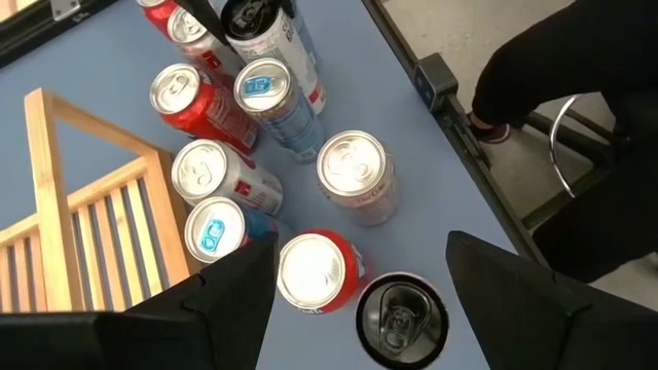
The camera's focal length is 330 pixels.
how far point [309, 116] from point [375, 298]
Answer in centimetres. Roughly 19.9 cm.
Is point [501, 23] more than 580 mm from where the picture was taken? yep
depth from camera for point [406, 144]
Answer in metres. Maybe 0.387 m.
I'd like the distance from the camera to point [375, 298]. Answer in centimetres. About 20.0 cm from the camera.
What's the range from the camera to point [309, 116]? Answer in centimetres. It's roughly 33.5 cm from the lens.
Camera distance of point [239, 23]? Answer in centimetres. 28.2 cm, roughly.
